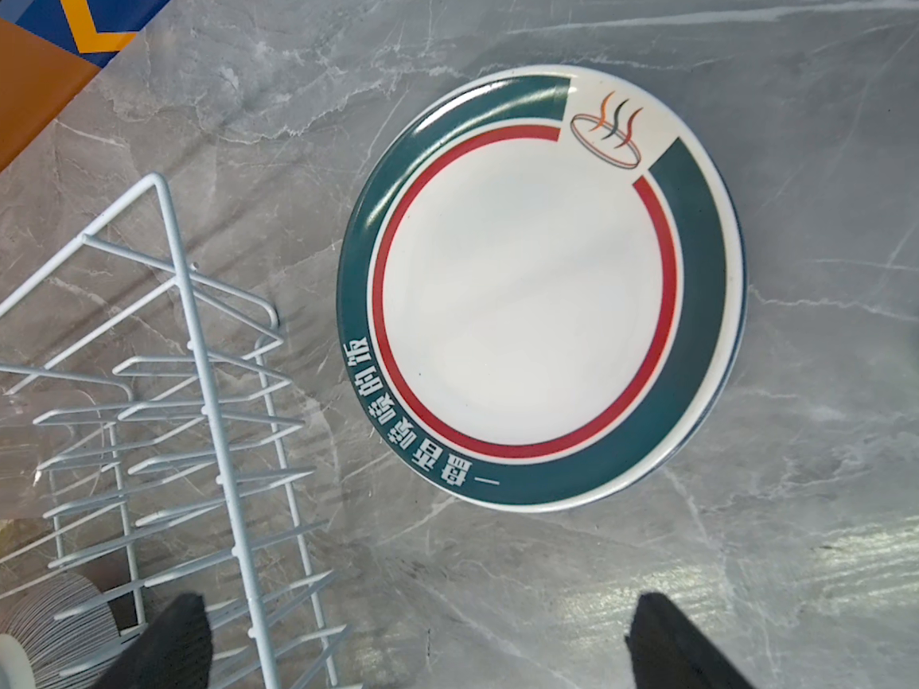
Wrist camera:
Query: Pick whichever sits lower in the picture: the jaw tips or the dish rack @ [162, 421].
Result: The jaw tips
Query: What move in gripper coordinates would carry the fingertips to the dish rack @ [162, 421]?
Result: Left 18.9 cm, then down 15.2 cm, then forward 25.4 cm
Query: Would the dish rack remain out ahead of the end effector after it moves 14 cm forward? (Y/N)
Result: Y
